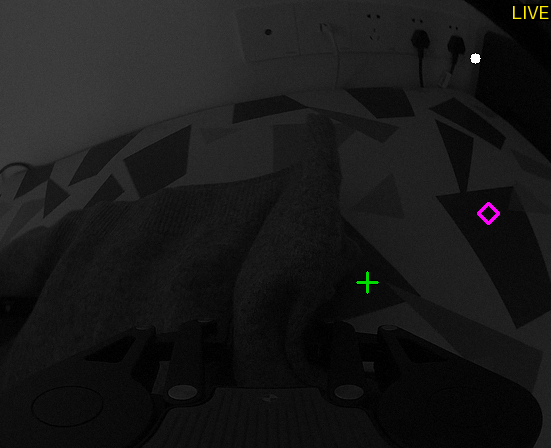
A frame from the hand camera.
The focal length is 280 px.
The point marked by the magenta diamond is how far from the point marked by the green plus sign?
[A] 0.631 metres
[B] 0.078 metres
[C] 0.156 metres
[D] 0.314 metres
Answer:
C
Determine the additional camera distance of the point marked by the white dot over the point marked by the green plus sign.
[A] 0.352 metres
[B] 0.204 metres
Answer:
B
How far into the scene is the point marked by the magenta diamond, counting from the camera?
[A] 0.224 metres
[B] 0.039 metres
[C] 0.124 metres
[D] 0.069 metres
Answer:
A
